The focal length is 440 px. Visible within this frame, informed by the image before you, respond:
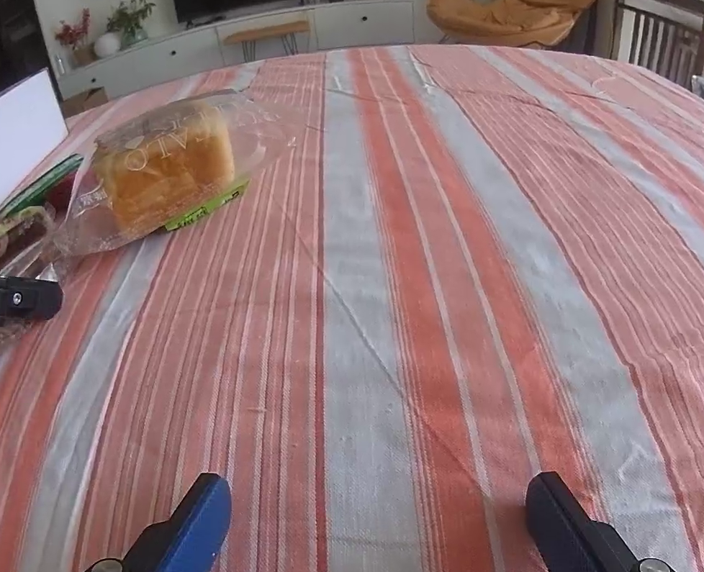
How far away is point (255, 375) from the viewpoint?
5.86 inches

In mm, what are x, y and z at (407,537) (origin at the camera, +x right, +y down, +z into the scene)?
(14, 65, 102)

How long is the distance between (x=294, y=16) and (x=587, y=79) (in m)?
2.418

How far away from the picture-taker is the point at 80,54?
2.343 meters

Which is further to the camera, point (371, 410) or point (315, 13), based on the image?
point (315, 13)

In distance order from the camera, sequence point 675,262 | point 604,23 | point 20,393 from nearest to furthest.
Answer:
point 20,393
point 675,262
point 604,23

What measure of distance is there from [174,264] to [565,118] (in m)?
0.311

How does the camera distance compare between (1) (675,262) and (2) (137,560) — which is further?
(1) (675,262)

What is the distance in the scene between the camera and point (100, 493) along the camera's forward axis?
0.117 meters

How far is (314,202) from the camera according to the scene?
23.2 cm

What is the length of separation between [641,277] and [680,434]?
0.082 m

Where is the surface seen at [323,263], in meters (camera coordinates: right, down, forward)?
(-0.012, -0.010, 0.191)

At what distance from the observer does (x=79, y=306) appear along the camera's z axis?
0.192 m

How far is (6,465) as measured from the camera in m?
0.126

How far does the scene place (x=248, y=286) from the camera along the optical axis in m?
0.185

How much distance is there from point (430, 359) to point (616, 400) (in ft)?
0.217

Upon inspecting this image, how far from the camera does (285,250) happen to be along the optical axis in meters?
0.202

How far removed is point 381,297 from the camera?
17.2 cm

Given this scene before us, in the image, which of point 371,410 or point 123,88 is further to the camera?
point 123,88

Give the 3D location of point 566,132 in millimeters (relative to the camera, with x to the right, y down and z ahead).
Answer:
(159, -123, 297)

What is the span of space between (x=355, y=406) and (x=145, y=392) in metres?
0.078

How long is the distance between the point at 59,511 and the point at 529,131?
0.347 m

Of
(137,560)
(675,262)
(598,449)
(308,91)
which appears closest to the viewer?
(137,560)
